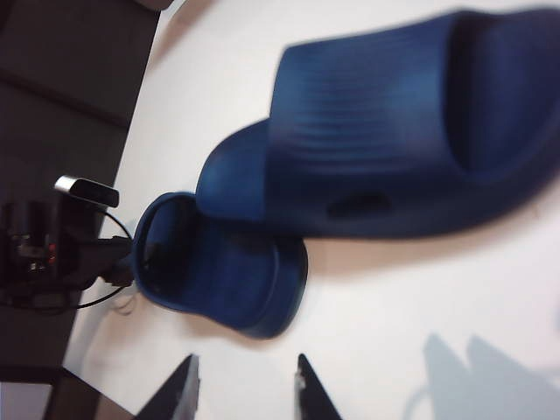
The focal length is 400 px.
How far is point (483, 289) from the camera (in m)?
0.20
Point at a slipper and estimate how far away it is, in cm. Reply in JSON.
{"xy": [415, 130], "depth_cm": 18.6}
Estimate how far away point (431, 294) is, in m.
0.22
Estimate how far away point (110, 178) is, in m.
3.02
